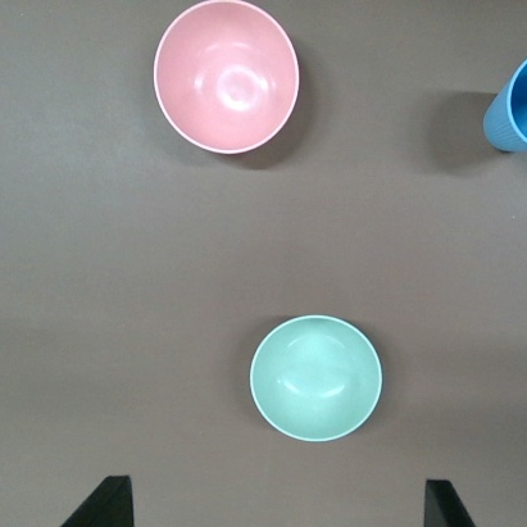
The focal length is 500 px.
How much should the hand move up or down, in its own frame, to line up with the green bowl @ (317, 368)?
4.9 cm down
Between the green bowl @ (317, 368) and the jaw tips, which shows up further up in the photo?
The green bowl @ (317, 368)
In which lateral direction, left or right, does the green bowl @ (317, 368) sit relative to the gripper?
Right
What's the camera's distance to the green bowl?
54.7 cm
